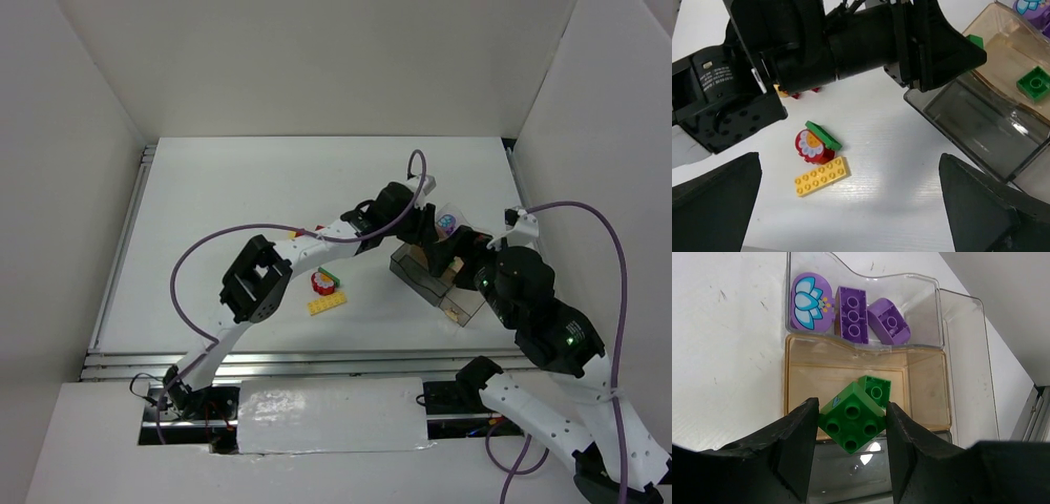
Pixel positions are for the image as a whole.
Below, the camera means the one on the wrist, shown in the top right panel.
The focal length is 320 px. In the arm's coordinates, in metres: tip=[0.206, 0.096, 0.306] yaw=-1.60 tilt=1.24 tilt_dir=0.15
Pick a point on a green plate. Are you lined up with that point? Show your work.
Green plate: pixel (823, 135)
Where the gripper would land, going straight down: (969, 201)
Offset right in the picture ≈ -0.200 m
Offset up in the picture ≈ 0.104 m
Picture right, in the arm's axes = (cos(yaw), sin(yaw)) = (cos(-1.60), sin(-1.60)) = (-0.029, -1.000)
Picture up, in the arm's axes = (-sin(yaw), cos(yaw)) = (1.000, -0.029)
Move = offset right × picture right + offset up × picture up = -0.200 × (-0.029, -1.000) + 0.104 × (1.000, -0.029) = (0.110, 0.197) m
Target = tip + move = (0.206, 0.096) + (0.110, 0.197) = (0.316, 0.293) m
Length of the move = √(0.110² + 0.197²) = 0.226 m
Lined up (within 0.02 m)? 0.226 ≥ 0.02, so no
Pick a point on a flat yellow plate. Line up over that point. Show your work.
Flat yellow plate: pixel (823, 175)
Where the gripper would land, going straight down: (969, 201)
Offset right in the picture ≈ -0.214 m
Offset up in the picture ≈ 0.047 m
Picture right, in the arm's axes = (cos(yaw), sin(yaw)) = (cos(-1.60), sin(-1.60)) = (-0.029, -1.000)
Picture up, in the arm's axes = (-sin(yaw), cos(yaw)) = (1.000, -0.029)
Move = offset right × picture right + offset up × picture up = -0.214 × (-0.029, -1.000) + 0.047 × (1.000, -0.029) = (0.053, 0.213) m
Target = tip + move = (0.206, 0.096) + (0.053, 0.213) = (0.259, 0.309) m
Length of the move = √(0.053² + 0.213²) = 0.219 m
Lined up before moving (within 0.02 m)? 0.219 ≥ 0.02, so no
